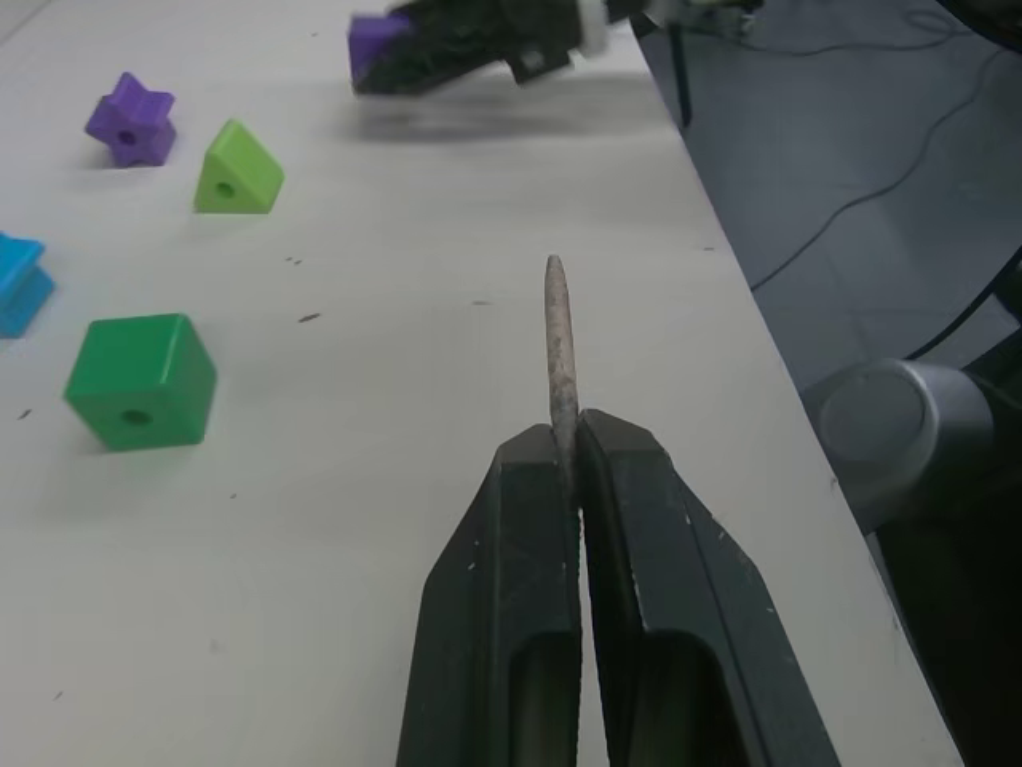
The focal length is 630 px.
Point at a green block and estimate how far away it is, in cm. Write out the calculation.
Pixel: (139, 379)
Edges: (65, 389), (216, 376)
Size in the image = sqrt((216 - 65)^2 + (389 - 376)^2) = 152 px
Actual size ≈ 4.3 cm
Distance = focal length * actual size / size in the image = 630 * 4.3 / 152 = 17.8 cm
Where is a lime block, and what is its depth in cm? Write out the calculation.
Pixel: (237, 168)
Edges: (203, 162), (283, 182)
Size in the image = sqrt((283 - 203)^2 + (182 - 162)^2) = 82 px
Actual size ≈ 3.5 cm
Distance = focal length * actual size / size in the image = 630 * 3.5 / 82 = 26.9 cm
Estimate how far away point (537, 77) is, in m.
0.31
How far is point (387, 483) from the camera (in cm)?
18.4
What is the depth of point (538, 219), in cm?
26.8
